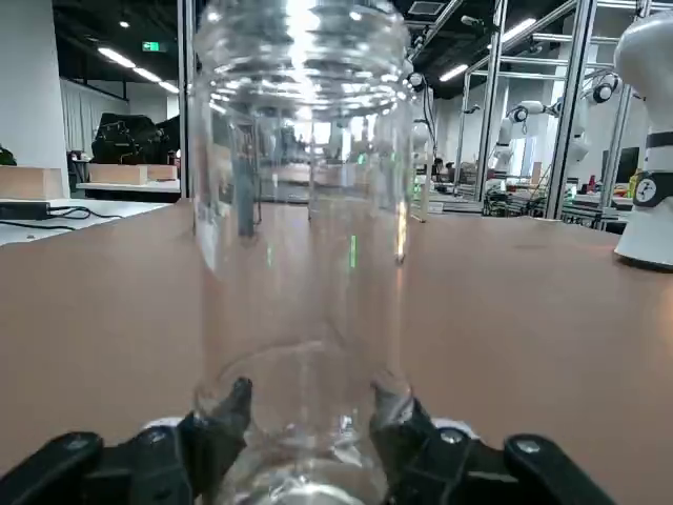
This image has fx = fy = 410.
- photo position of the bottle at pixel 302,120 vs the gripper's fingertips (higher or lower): higher
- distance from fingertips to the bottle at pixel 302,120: 11 centimeters
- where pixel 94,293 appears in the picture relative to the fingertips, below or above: above
